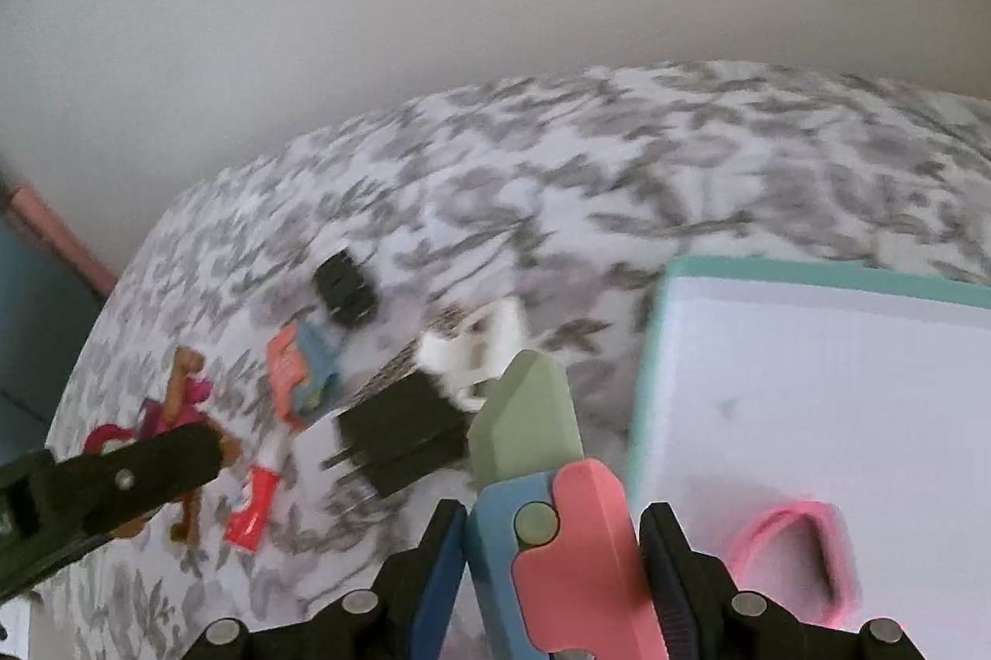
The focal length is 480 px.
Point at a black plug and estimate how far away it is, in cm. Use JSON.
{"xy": [396, 441], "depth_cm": 19.7}
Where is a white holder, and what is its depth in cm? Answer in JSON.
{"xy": [474, 349], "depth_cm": 22.6}
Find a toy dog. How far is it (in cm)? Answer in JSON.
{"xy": [182, 400], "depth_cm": 12.2}
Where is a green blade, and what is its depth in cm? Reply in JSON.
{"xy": [562, 570], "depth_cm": 10.3}
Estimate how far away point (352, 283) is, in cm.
27.8
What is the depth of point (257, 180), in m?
0.492
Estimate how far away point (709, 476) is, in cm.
19.2
